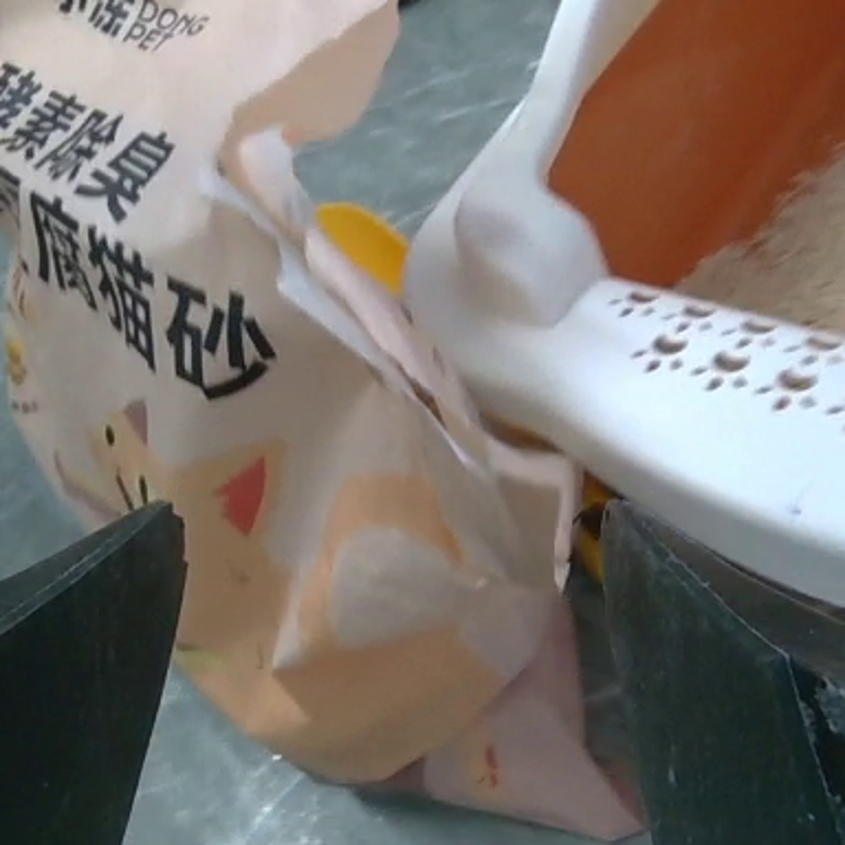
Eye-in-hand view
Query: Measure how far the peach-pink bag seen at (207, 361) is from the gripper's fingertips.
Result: 6.9 cm
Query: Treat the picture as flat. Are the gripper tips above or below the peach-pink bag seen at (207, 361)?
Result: below
